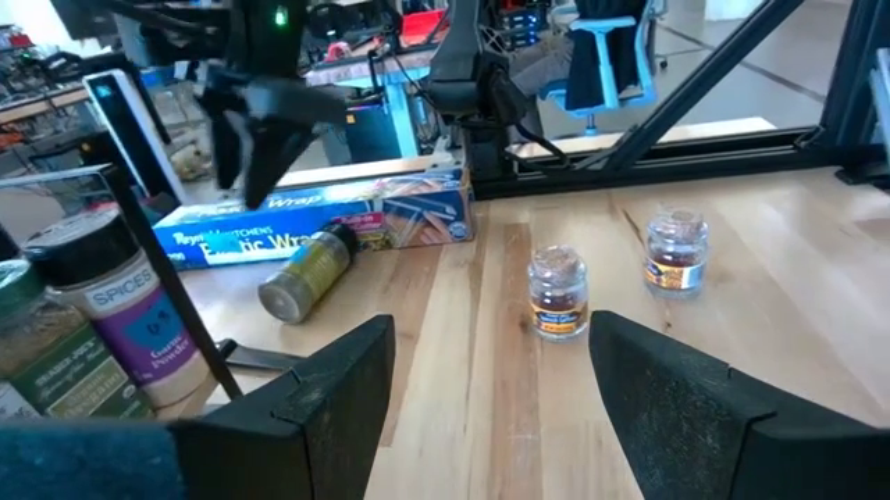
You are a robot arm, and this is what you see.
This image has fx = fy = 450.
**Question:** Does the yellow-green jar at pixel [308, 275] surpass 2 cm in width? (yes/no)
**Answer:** Yes

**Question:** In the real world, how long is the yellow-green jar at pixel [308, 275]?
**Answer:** 11.4 cm

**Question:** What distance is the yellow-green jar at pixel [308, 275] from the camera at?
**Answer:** 39.1 cm

